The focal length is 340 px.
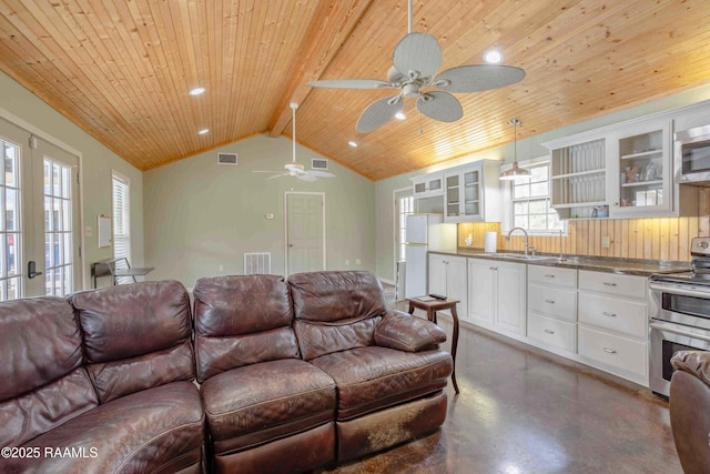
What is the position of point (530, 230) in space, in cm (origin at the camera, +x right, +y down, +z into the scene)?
(241, -9, 469)

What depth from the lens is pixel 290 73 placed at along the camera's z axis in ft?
14.8

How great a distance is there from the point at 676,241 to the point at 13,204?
564cm

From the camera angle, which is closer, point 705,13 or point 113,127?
point 705,13

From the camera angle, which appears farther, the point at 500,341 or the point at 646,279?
the point at 500,341

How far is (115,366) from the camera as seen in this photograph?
193 centimetres

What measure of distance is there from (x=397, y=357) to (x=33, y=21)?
315 cm

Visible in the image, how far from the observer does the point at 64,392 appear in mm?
1703

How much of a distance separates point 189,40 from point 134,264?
15.4 feet

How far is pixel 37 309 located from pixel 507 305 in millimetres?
4276

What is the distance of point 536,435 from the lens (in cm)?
222

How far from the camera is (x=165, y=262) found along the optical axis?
7121 millimetres

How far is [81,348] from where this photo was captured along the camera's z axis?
185cm

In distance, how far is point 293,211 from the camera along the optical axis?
7.98 m

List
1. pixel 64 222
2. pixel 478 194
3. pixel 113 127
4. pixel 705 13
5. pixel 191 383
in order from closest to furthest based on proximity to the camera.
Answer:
pixel 191 383 → pixel 705 13 → pixel 64 222 → pixel 113 127 → pixel 478 194

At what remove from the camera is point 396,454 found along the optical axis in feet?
6.80

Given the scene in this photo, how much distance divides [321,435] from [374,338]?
2.91 ft

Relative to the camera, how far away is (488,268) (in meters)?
4.43

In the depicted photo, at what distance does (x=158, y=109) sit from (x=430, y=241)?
14.1 ft

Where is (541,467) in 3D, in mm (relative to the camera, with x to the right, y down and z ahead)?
(1051, 1298, 1926)

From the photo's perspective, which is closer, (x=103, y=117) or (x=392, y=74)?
(x=392, y=74)

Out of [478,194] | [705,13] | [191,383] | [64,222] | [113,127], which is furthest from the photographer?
[478,194]

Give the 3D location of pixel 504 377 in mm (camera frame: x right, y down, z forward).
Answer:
(1351, 1275, 3100)
